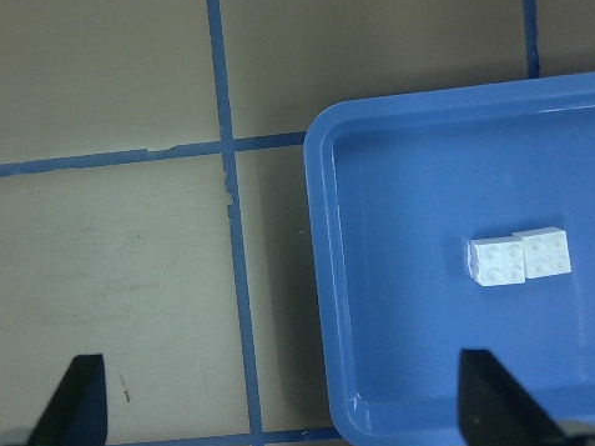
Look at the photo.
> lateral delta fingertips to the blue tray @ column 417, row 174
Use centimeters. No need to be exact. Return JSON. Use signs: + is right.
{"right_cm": 13}
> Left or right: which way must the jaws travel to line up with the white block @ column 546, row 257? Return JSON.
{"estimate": "right"}
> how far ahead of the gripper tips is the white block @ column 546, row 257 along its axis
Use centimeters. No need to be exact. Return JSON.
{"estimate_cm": 27}
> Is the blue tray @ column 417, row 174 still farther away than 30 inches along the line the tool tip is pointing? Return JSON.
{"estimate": false}
